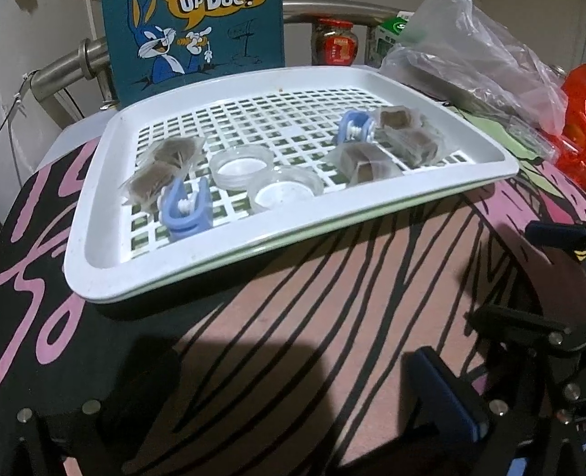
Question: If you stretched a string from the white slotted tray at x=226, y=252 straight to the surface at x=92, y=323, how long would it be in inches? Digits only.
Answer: 3.7

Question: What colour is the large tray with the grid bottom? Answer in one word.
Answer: White

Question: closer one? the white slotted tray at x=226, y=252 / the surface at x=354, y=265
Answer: white slotted tray at x=226, y=252

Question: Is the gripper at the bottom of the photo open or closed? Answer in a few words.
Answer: It is open.

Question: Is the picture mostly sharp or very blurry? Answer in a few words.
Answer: Mostly sharp.

